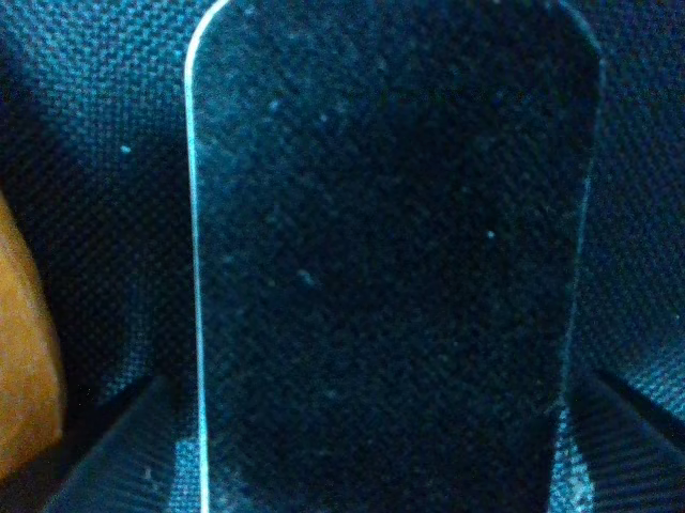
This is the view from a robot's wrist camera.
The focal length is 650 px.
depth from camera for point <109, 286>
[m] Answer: 0.122 metres.
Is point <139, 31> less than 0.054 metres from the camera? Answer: No.
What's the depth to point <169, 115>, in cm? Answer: 11.2 centimetres.
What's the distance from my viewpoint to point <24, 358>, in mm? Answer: 104 millimetres.
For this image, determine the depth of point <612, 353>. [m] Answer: 0.130 metres.
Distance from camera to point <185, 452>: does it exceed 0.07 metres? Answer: Yes.
